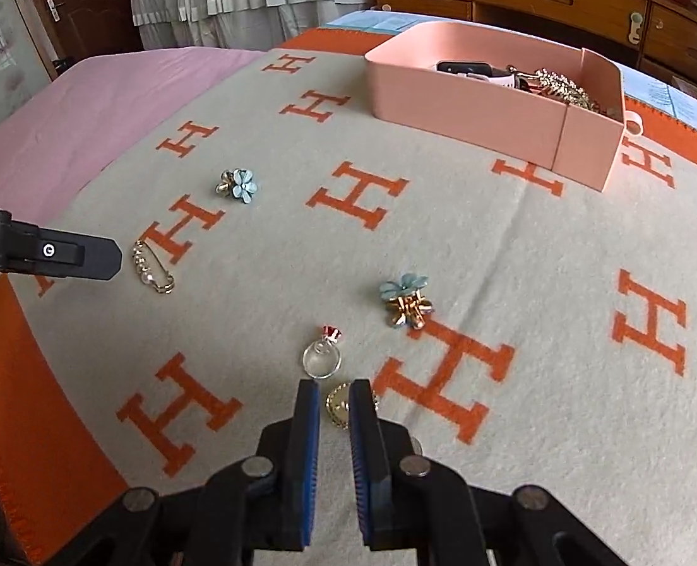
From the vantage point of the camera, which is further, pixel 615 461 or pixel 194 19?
pixel 194 19

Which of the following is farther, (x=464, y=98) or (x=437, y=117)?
(x=437, y=117)

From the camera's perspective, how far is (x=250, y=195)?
8.78 inches

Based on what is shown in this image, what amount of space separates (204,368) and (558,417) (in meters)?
0.148

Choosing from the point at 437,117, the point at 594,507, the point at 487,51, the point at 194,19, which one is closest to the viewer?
the point at 594,507

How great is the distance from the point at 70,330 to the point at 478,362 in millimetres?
217

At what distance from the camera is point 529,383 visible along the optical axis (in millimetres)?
136

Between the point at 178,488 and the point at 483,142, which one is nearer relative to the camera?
the point at 178,488

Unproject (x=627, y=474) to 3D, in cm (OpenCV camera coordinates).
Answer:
(10.8, 7.2, 10.6)

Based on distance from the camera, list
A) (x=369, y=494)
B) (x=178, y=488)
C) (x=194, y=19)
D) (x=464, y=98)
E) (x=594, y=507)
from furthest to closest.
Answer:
(x=194, y=19)
(x=464, y=98)
(x=178, y=488)
(x=594, y=507)
(x=369, y=494)

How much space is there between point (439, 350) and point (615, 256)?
0.112 metres

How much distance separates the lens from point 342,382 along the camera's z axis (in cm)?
14.7

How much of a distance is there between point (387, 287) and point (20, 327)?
0.785ft

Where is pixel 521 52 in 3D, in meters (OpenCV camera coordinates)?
(0.148, -0.195, 0.260)

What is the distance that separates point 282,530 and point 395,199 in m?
0.175

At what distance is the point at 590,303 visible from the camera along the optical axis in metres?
0.153

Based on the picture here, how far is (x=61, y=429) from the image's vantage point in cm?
14.4

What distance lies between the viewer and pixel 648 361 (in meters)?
0.131

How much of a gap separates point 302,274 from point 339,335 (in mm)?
41

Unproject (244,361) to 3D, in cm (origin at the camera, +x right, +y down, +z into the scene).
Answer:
(-4.4, 3.4, 15.8)

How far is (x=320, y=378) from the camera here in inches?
5.85

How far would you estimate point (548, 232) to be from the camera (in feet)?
0.591

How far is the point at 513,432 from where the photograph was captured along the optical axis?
0.414 feet
